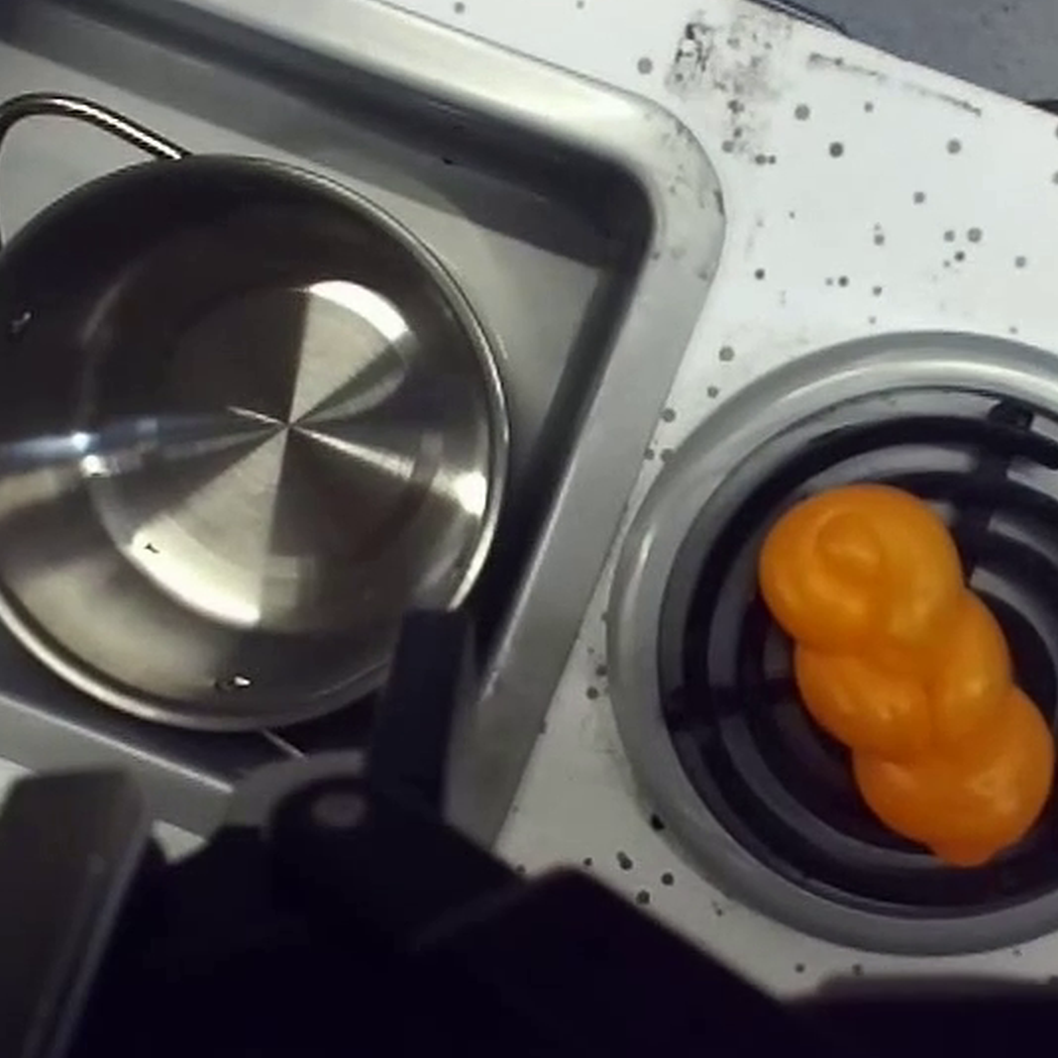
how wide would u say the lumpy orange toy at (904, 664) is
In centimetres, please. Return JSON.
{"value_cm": 4.1}
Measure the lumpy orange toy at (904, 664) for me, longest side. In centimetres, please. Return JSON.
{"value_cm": 7.9}
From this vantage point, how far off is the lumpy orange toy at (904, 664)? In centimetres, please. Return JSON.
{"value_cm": 28.3}
